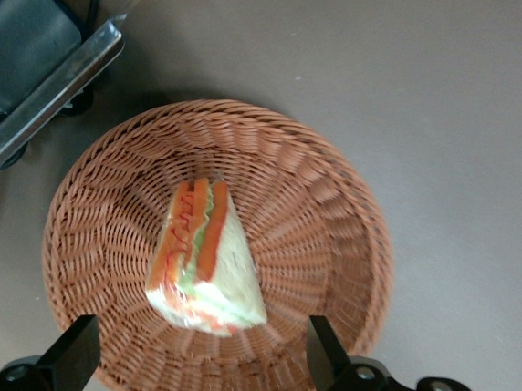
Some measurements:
In the gripper's frame, the basket located at <322, 195> sits relative to its pointing line, up or down, at 1.5 in up.
The separation between the fingertips and the sandwich located at <203, 259> measures 2.5 in.
Along where the gripper points, the separation between its tips and the basket located at <322, 195> is 5.8 in.
For alignment with the basket located at <322, 195>, the direction of travel is right.
